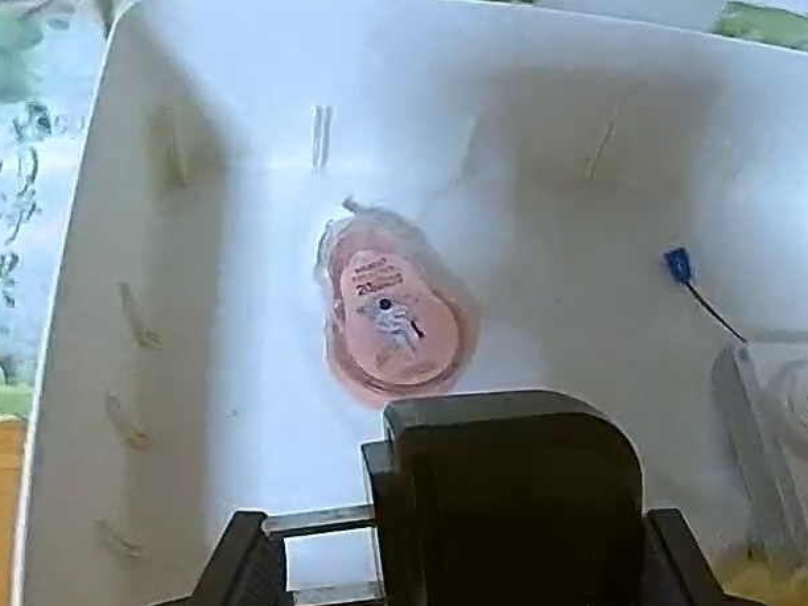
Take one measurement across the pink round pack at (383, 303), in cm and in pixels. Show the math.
Real size ~ 5.1 cm
Edge pixels: (325, 311), (468, 293)
Size in pixels = sqrt((468 - 325)**2 + (311 - 293)**2) = 144 px
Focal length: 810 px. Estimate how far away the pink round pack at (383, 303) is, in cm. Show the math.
Depth = focal length * real size / size in pixels = 810 * 5.1 / 144 = 28.7 cm
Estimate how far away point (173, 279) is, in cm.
27.5
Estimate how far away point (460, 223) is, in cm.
31.1
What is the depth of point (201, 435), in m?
0.255
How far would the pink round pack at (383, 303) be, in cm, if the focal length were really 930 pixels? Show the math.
Depth = focal length * real size / size in pixels = 930 * 5.1 / 144 = 32.9 cm
